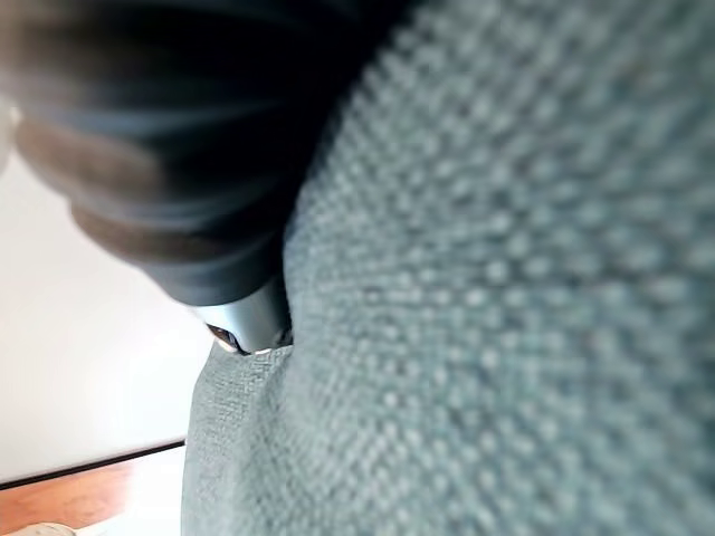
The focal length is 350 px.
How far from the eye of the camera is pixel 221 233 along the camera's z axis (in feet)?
0.219

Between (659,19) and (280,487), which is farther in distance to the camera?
(280,487)

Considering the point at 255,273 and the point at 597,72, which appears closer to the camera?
the point at 597,72

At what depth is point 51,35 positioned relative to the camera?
0.041 meters

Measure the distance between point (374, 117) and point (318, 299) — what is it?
3.4cm

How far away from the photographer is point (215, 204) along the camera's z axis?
6.2cm

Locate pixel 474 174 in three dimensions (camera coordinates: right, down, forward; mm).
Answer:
(17, -14, 46)

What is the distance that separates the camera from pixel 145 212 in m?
0.064

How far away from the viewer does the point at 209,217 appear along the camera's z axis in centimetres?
6.4

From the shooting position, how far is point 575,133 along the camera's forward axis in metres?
0.040

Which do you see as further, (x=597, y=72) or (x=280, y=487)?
(x=280, y=487)

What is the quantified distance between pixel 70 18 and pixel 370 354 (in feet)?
0.198

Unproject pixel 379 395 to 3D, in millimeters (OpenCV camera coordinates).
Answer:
(7, 19, 61)

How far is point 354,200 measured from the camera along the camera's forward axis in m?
0.057

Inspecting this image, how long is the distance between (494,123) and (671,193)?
0.020 m

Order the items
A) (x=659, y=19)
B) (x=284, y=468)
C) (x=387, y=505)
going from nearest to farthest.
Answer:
(x=659, y=19) → (x=387, y=505) → (x=284, y=468)

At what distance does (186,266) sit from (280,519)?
0.187 ft

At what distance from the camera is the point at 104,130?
5.3 cm

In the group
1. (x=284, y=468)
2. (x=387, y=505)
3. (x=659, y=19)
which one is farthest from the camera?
(x=284, y=468)

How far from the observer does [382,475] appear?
6.1cm

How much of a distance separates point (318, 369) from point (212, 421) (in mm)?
70

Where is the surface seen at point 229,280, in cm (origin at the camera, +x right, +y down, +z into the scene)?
(-2.4, -0.1, 7.5)
